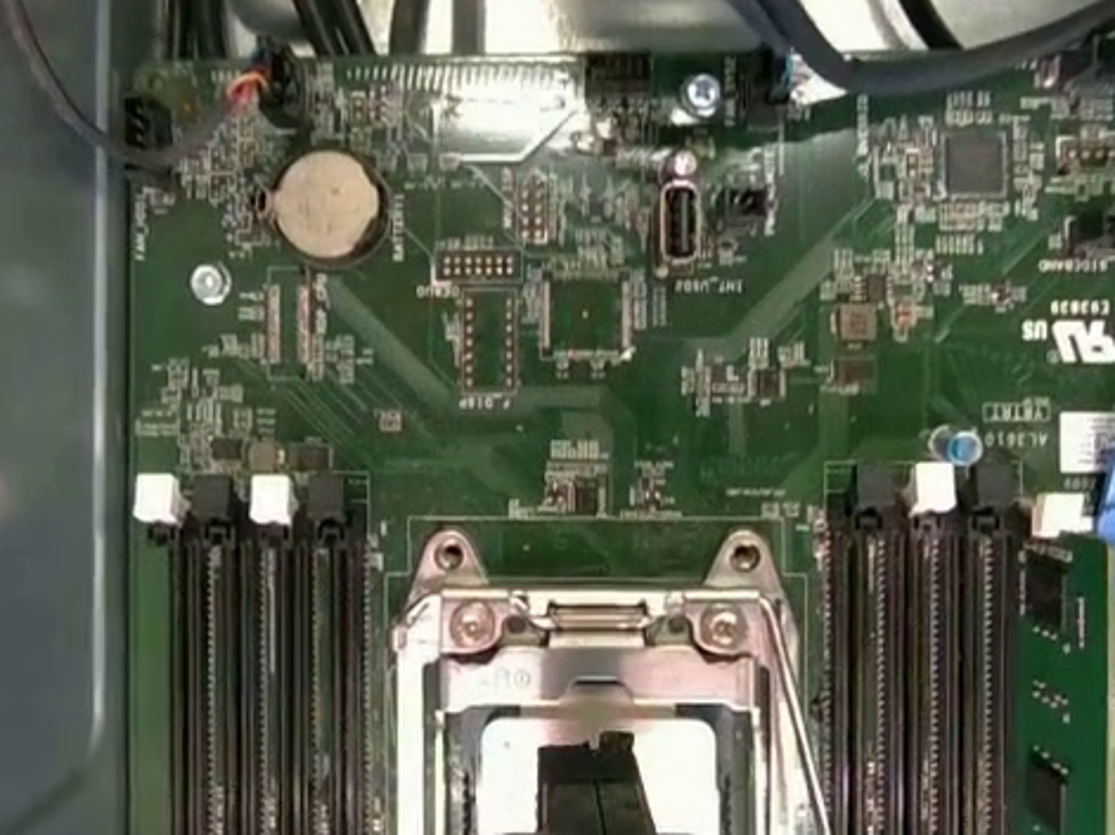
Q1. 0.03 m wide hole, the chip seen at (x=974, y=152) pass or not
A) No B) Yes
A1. B

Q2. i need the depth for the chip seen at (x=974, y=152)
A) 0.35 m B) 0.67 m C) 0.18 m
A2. C

